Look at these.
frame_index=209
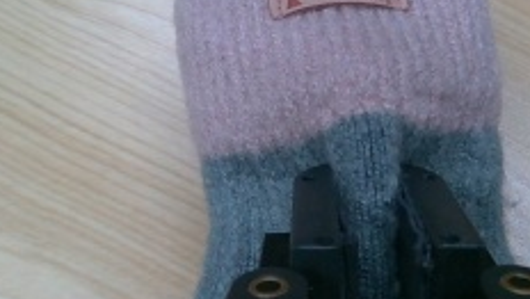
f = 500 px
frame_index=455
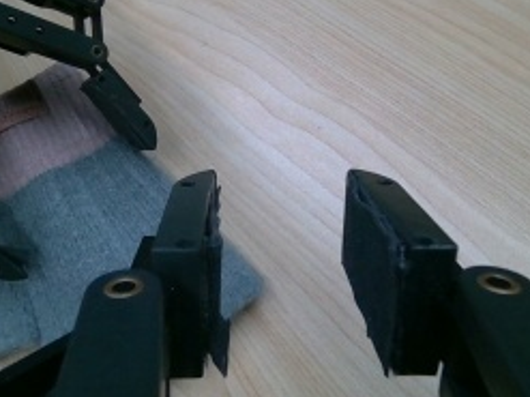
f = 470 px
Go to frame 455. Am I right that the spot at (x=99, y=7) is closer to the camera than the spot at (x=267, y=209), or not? yep
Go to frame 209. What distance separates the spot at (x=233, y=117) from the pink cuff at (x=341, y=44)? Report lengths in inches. Around 1.0 inches.
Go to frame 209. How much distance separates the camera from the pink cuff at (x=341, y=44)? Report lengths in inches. 3.7 inches or so.
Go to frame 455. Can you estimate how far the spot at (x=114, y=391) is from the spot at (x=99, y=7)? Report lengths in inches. Approximately 7.1 inches.
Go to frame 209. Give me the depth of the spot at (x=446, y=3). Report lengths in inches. That's 3.9 inches.
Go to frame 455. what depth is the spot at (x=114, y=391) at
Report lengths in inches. The spot at (x=114, y=391) sits about 2.0 inches away.
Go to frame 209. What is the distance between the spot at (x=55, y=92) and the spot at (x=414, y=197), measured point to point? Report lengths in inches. ~5.1 inches
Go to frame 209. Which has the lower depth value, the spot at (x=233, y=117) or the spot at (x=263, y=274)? The spot at (x=263, y=274), I think.
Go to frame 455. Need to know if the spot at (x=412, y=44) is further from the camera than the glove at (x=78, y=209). yep
